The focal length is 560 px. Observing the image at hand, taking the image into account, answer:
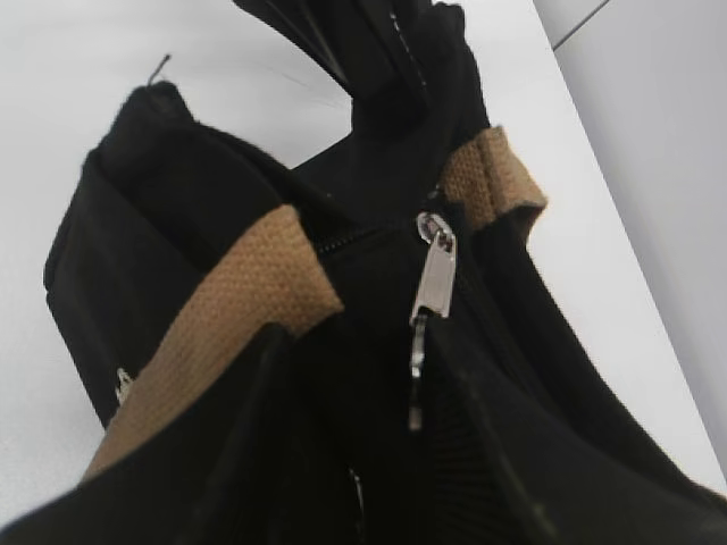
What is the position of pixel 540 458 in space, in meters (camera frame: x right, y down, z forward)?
(0.022, 0.026, 0.071)

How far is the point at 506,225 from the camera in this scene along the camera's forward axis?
141 mm

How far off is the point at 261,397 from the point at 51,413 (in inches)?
8.45

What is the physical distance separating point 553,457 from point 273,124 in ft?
0.997

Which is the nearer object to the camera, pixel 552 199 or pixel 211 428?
pixel 211 428

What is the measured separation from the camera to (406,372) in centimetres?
11.5

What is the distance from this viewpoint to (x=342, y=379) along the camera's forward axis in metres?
0.113

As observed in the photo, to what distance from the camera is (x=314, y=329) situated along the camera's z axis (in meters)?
0.109

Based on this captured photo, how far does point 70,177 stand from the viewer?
0.954ft

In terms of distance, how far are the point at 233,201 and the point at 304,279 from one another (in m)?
0.028

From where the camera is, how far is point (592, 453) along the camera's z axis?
73mm

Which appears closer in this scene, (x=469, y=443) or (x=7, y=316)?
(x=469, y=443)

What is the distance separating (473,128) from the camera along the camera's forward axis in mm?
154

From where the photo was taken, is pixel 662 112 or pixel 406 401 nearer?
pixel 406 401

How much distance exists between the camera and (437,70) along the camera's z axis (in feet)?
0.507

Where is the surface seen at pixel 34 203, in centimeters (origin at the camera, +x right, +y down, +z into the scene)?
(-16.5, -2.4, 28.1)

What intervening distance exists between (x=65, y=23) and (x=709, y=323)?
1.570ft

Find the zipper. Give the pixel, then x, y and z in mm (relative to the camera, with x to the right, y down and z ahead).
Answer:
(375, 233), at (2, -4, 119)
